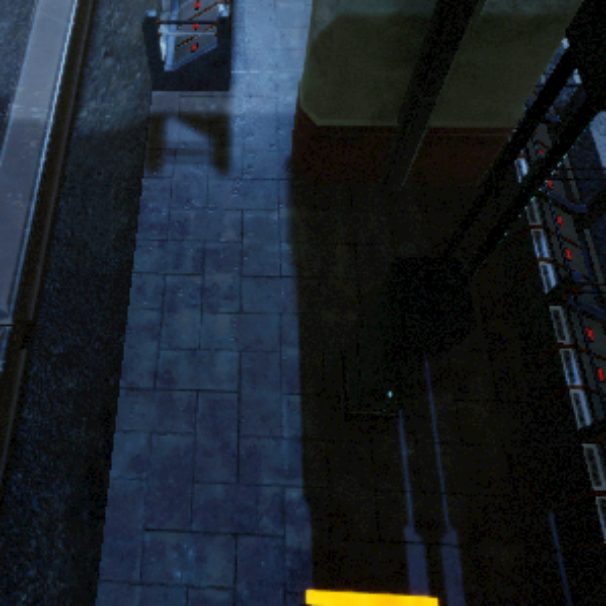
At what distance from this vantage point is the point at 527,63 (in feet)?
19.1

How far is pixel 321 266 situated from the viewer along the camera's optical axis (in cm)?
721

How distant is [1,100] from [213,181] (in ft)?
13.5

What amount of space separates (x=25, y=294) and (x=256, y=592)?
4.22 m

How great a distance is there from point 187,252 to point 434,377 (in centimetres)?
285

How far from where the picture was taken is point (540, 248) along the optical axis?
22.0ft

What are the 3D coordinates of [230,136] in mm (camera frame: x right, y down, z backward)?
(-909, -2063, -7737)

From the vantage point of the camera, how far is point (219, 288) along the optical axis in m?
6.99

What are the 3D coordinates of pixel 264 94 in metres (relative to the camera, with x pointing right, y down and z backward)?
(-0.50, -2.69, -8.03)

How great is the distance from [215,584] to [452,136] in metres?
4.75

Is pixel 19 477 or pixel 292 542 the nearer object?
pixel 292 542

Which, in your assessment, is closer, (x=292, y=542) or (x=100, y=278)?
(x=292, y=542)

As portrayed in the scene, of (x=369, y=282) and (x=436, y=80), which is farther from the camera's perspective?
(x=369, y=282)

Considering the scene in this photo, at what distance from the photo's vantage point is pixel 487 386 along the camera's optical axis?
272 inches

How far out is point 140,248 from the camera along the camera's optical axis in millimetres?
7072

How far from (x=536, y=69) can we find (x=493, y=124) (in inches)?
30.9

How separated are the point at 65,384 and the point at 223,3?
15.6 feet

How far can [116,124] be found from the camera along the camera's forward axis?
337 inches

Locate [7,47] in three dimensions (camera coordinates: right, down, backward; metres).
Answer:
(-4.72, -4.07, -9.31)

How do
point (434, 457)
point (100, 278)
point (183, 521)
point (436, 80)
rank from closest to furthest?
point (436, 80)
point (183, 521)
point (434, 457)
point (100, 278)

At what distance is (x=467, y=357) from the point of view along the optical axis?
22.9 ft

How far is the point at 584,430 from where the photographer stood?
5.92 metres

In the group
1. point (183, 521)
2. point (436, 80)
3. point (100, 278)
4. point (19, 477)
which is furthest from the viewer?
point (100, 278)
